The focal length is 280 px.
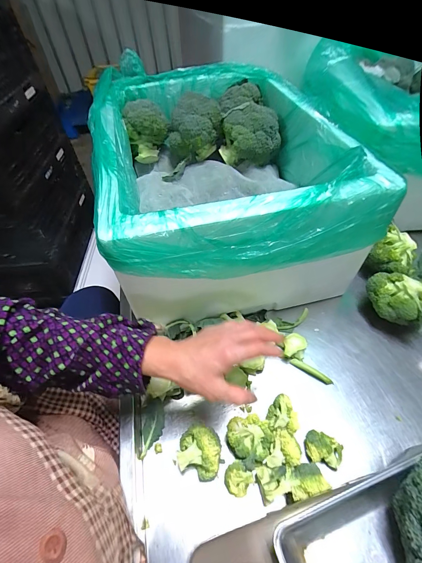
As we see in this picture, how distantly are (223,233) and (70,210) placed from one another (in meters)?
1.10

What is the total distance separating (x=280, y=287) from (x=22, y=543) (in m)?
0.42

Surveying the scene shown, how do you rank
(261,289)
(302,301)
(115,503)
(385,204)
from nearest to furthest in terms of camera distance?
(115,503) < (385,204) < (261,289) < (302,301)

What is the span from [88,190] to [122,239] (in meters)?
1.21

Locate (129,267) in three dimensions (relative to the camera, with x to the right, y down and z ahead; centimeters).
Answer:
(-10.4, -1.8, 35.2)

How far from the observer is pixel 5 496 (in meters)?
0.17

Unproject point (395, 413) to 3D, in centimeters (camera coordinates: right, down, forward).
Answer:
(28.5, 20.4, 42.7)

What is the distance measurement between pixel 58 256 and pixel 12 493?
1.09 meters

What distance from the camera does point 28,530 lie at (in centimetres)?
16.2

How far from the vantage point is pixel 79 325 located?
0.32m

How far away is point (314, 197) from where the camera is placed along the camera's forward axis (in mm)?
358

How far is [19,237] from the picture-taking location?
951 millimetres

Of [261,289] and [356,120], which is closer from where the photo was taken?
[261,289]

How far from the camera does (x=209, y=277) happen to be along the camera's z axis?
1.253ft

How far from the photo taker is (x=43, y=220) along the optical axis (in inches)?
39.18

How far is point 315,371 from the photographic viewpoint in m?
0.47

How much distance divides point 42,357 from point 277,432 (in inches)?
12.23

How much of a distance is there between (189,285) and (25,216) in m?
0.80

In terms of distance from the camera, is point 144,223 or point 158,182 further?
point 158,182

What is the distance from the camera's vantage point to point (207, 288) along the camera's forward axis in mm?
442

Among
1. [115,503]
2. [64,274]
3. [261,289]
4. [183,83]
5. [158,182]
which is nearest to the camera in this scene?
[115,503]

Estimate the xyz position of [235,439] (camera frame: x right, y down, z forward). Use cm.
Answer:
(3.3, 21.4, 37.3)
